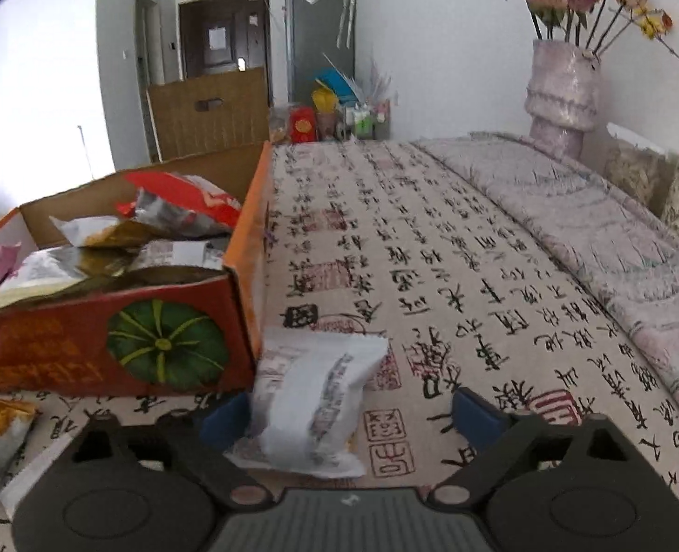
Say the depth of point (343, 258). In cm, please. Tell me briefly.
Point (343, 258) has a depth from the camera of 26 cm.
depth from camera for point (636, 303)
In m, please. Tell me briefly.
The camera sees point (636, 303) at a depth of 0.20 m.
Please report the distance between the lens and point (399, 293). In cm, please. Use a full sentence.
From the viewpoint of this photo, point (399, 293) is 22 cm away.
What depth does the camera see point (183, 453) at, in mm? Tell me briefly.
The camera is separated from point (183, 453) by 63 mm.
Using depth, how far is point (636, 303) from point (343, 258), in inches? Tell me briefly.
The 3D distance between point (636, 303) and point (343, 258) comes to 9 in.
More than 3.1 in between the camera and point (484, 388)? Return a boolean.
True
